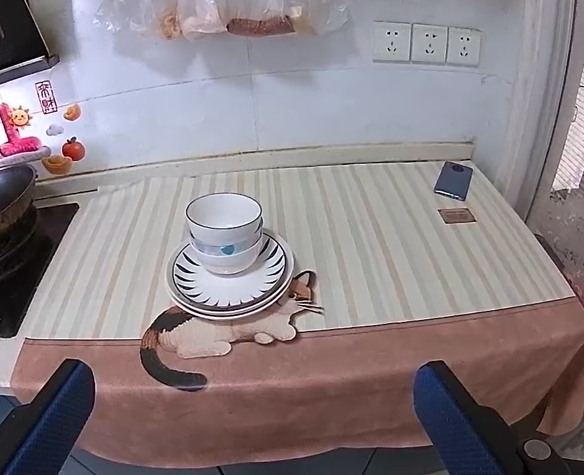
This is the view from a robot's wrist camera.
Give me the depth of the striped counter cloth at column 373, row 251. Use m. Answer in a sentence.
That's 0.677 meters.
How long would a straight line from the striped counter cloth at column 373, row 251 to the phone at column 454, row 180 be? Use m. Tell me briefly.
Straight line: 0.322 meters.
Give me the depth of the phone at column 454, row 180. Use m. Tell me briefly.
0.846 meters, roughly.
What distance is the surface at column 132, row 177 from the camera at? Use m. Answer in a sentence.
It's about 0.871 meters away.
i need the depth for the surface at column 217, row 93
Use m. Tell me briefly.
0.788 meters from the camera.
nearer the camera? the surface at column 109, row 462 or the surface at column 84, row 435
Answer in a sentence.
The nearer one is the surface at column 84, row 435.
